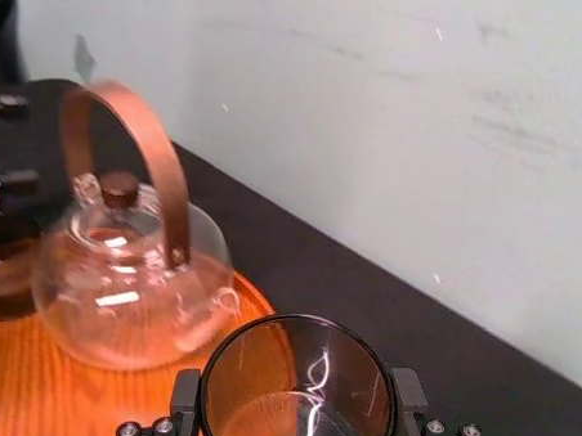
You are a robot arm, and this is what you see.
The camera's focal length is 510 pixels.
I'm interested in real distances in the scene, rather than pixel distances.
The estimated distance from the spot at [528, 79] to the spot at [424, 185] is 12 cm.
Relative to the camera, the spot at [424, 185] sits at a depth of 42 cm.
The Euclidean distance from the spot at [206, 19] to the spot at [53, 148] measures 26 cm.
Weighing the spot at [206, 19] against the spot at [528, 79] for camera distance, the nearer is the spot at [528, 79].
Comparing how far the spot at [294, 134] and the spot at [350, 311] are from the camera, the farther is the spot at [294, 134].
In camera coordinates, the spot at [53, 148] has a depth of 64 cm.
